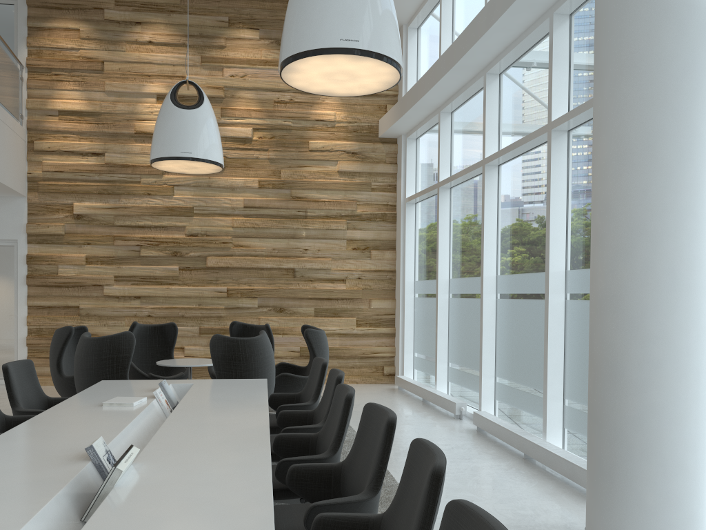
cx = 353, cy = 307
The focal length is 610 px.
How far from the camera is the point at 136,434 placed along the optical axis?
12.4ft

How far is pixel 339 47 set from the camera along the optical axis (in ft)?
12.8

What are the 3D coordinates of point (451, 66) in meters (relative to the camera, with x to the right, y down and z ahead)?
(1.19, -2.91, 7.39)

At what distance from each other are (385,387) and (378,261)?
2179 millimetres

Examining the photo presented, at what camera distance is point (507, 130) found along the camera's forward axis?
7102 millimetres

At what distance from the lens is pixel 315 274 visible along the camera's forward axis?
10.5m

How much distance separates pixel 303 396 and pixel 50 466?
2.97m

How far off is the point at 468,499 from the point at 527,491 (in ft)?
1.80

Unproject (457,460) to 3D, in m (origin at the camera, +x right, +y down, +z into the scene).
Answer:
(0.98, 1.44, 5.75)

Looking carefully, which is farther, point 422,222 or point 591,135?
point 422,222

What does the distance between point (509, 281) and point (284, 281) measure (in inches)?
180

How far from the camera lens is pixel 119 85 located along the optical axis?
1010 centimetres

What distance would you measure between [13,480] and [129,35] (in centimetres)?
942

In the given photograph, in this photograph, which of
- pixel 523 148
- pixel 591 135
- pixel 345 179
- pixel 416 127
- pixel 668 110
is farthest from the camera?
pixel 345 179

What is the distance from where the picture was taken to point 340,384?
3.96 m

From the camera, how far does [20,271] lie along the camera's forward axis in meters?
10.0

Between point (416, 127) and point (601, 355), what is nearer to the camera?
point (601, 355)

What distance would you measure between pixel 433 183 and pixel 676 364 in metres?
6.67

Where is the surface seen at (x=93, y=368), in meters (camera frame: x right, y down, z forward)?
(-2.57, 0.60, 6.04)

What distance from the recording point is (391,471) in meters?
5.37

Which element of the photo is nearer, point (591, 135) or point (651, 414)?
point (651, 414)

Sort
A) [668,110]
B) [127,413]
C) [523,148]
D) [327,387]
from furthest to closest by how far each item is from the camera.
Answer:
[523,148] > [327,387] > [127,413] > [668,110]

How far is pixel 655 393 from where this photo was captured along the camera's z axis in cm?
335
